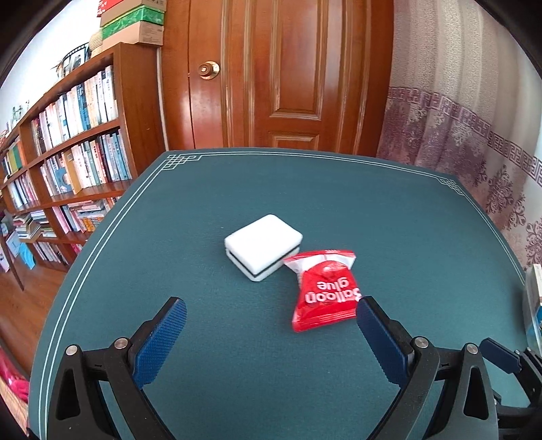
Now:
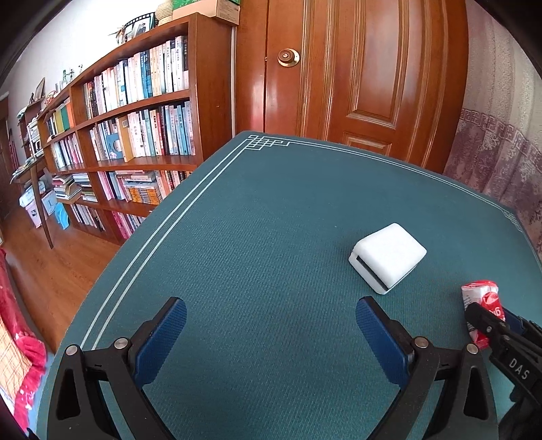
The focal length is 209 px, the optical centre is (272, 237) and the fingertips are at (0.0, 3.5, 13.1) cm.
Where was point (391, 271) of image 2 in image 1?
[255, 260]
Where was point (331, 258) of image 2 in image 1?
[213, 255]
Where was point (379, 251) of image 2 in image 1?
[245, 243]
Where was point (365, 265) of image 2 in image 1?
[235, 258]
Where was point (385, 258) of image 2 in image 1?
[249, 249]
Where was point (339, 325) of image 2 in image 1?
[213, 311]
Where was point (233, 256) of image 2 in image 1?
[139, 266]
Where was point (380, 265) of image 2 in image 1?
[244, 255]
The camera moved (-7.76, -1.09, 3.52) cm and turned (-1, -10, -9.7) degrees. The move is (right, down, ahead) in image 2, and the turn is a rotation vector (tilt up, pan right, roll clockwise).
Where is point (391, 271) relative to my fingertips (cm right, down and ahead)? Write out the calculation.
Match in image 1: (255, 260)
Lens distortion: too large to triangulate
Depth by eye ≈ 13.9 cm
Right of the camera ≈ 9.0 cm
Down from the camera ≈ 2.6 cm
Offset = (right, down, depth) - fingertips = (9.0, 2.6, 13.9) - (0.0, 3.5, 13.1) = (9.0, -0.9, 0.8) cm
Between the fingers? no
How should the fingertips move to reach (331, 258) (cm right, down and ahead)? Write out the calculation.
Match in image 1: (213, 255)
Lens distortion: small
With the camera's turn undone = (213, 255) rotated by (1, 10, 9.7) degrees = (249, 244)
Shift in x = 249 - 331 = -82 px
Pixels from centre = 249 - 272 = -23 px
Depth = (focal length × move right - pixels from centre × move ahead) / shift = (209 × (-7.76) - (-23) × 3.52) / (-82) = (-1621.84 - (-80.96)) / (-82) = -1540.88 / (-82) = 18.8 cm
Right of the camera ≈ 5.5 cm
Down from the camera ≈ 1.9 cm
Offset = (right, down, depth) - fingertips = (5.5, 1.9, 18.8) - (0.0, 3.5, 13.1) = (5.5, -1.6, 5.7) cm
Between the fingers? no
